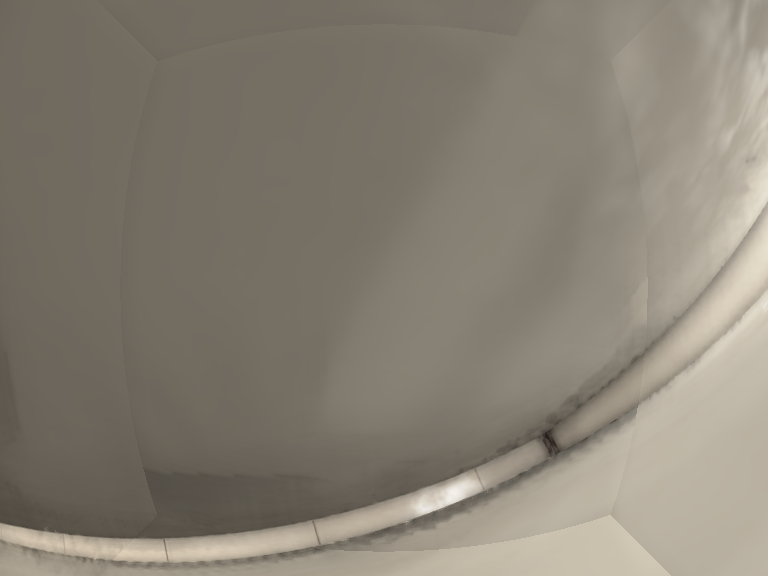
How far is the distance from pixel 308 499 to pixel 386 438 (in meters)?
0.331

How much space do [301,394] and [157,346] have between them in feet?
0.266

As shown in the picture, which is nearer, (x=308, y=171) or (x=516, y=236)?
(x=308, y=171)

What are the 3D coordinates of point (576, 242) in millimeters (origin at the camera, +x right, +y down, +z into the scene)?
(93, -22, 142)

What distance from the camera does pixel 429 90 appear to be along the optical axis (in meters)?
0.070

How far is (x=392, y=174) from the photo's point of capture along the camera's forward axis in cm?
8.6

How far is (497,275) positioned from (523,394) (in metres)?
0.270

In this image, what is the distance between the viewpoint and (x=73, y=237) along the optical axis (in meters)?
0.062

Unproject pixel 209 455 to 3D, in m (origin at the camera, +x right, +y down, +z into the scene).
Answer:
(-0.127, 0.122, 0.201)

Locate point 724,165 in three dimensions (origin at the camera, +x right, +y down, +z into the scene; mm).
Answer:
(250, -90, 142)

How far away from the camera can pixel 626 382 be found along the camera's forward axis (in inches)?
28.03

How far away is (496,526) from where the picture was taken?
14.4cm

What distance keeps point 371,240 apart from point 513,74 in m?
0.064

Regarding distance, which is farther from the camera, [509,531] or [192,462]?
[192,462]

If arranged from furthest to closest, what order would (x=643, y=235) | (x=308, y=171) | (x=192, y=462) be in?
(x=192, y=462), (x=643, y=235), (x=308, y=171)

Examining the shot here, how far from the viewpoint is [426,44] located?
0.061 metres

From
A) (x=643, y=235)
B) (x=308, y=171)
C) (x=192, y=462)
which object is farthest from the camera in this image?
(x=192, y=462)

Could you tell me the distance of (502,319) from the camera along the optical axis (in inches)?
6.87

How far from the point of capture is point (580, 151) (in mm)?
99

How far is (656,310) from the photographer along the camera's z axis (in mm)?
346

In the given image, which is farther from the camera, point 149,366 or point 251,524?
point 251,524

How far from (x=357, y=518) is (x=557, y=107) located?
1207 millimetres

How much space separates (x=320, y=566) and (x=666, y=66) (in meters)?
0.394
